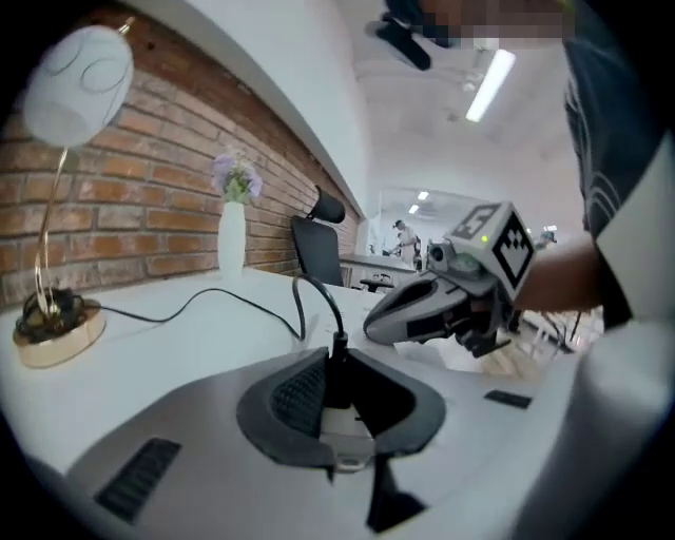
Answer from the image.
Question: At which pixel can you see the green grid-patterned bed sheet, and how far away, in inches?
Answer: I don't see any green grid-patterned bed sheet in this image.

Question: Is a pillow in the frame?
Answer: No

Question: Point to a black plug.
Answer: (336, 371)

